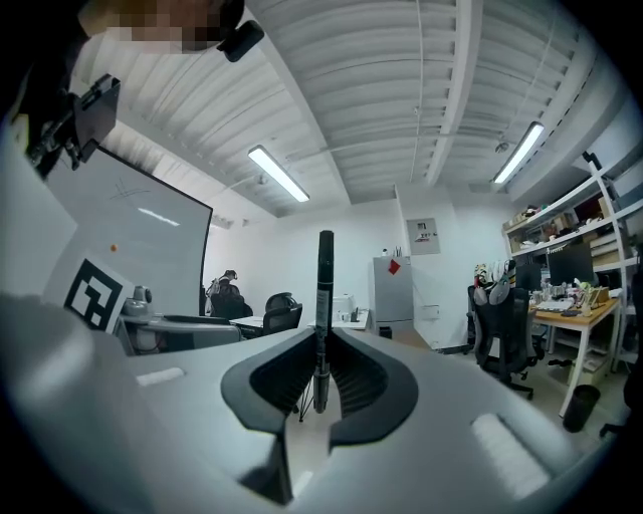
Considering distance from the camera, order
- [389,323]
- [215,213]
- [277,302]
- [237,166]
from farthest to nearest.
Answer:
1. [215,213]
2. [237,166]
3. [389,323]
4. [277,302]

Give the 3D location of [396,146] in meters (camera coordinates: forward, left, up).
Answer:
(1.612, -0.955, 1.438)

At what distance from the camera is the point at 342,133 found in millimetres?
1492

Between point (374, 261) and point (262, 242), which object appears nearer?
point (374, 261)

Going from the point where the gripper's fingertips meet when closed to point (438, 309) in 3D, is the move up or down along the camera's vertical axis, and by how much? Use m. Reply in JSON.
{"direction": "down", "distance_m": 0.718}

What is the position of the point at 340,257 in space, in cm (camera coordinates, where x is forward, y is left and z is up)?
(268.9, -30.1, -3.1)

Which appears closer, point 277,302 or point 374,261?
point 277,302

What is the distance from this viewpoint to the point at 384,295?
1.773 m

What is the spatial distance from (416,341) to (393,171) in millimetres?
2345

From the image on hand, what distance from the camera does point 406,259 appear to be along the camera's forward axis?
5.932 ft

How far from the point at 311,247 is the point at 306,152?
168.1 centimetres

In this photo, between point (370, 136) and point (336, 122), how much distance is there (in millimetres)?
449

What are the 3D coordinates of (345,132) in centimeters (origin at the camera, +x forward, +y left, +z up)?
(147.6, -25.6, 145.4)

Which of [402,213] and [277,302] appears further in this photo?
[402,213]

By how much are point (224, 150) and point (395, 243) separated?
9.603 feet

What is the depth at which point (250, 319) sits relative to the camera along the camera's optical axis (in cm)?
132.7

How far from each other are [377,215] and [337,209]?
78.6 centimetres

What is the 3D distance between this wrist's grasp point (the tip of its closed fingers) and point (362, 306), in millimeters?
2500

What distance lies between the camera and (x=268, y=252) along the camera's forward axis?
3.325 m

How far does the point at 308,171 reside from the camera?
2180 mm

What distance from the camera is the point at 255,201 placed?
275.6cm

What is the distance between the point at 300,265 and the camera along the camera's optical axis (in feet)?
9.697

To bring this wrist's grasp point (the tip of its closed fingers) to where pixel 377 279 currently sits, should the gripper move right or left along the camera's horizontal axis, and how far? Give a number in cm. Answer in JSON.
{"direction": "right", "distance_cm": 68.4}

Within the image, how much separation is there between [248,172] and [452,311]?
373.9cm

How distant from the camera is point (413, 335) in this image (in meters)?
0.965

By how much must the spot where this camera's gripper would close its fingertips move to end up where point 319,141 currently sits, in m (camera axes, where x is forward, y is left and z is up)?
(1.322, 0.029, 1.314)

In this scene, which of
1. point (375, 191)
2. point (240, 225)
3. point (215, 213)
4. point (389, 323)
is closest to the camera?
point (389, 323)
